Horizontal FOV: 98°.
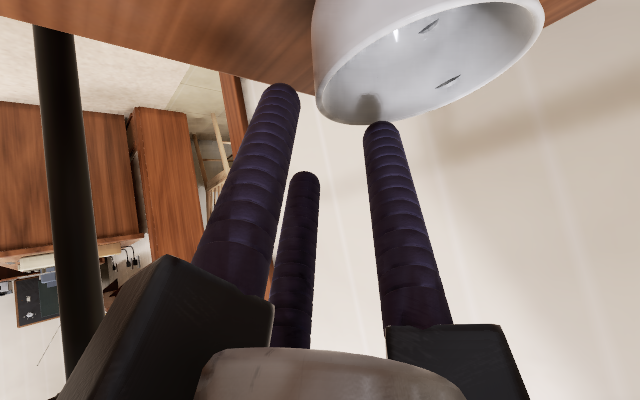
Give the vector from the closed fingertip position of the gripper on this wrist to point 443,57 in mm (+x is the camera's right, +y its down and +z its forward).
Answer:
(64, -44, 10)

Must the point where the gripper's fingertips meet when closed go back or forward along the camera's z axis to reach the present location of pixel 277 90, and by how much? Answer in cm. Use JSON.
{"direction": "back", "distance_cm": 3.0}

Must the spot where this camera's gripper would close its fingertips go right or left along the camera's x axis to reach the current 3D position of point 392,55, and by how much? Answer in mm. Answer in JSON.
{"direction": "right", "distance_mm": 40}

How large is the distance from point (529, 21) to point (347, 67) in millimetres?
81

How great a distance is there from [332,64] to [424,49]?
0.085 m

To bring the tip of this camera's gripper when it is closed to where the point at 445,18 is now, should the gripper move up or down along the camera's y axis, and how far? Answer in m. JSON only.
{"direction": "up", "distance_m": 0.060}

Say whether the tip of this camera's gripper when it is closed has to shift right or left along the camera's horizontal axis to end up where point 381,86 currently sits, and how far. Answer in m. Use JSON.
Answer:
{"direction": "right", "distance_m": 0.034}

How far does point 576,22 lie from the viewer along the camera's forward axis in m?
0.283

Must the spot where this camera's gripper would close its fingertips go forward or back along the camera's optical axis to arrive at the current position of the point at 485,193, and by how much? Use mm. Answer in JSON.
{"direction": "forward", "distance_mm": 216}

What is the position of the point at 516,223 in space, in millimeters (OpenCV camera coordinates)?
(234, 28, 332)

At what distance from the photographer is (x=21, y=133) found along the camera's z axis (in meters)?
1.354

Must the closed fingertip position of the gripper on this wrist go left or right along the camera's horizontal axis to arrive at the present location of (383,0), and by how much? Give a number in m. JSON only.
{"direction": "right", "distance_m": 0.018}

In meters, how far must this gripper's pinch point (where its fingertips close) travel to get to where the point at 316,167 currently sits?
0.438

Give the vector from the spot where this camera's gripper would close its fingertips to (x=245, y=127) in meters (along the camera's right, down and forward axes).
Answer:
(-0.200, -0.162, 0.604)

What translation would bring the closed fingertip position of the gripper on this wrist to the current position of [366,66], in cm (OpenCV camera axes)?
(2.5, -4.5, 2.0)

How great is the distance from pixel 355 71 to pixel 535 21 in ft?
0.270

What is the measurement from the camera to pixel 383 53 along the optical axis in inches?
6.20

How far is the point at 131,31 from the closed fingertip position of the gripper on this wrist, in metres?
0.110

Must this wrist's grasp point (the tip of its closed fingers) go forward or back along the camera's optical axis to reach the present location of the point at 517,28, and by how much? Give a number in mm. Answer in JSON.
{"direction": "back", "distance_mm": 29}

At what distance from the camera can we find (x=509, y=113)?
0.329 metres
